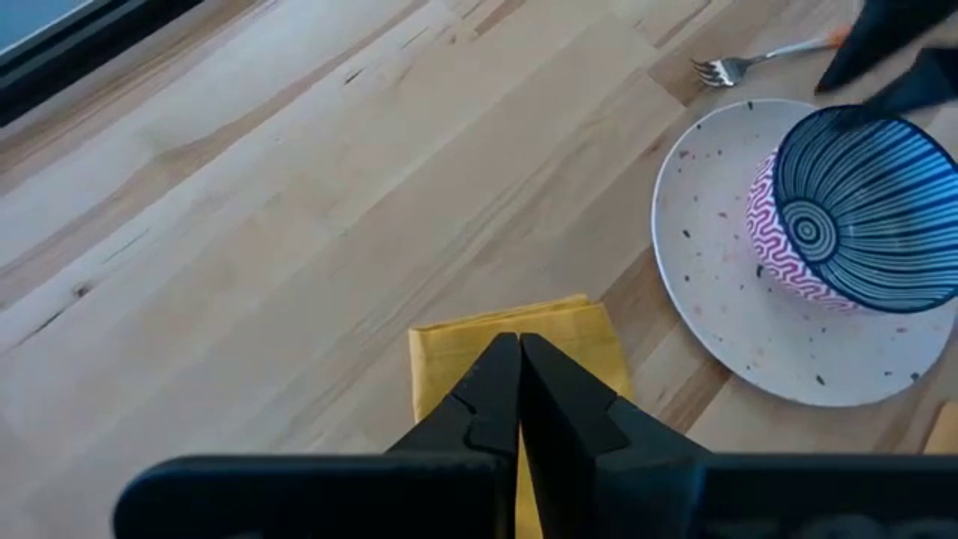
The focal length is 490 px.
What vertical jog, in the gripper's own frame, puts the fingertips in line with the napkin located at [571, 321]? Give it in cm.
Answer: down: 6.2
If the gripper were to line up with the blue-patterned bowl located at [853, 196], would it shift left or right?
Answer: right
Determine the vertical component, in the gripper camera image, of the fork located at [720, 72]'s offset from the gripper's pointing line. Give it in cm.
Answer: up: 7.4
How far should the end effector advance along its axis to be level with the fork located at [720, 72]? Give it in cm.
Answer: 27.9
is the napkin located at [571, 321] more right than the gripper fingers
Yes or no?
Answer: Yes.
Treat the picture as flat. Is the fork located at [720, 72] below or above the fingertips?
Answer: Above.
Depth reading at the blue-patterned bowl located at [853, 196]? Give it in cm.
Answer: 30.6
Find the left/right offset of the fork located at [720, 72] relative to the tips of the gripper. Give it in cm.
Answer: right: 16.0
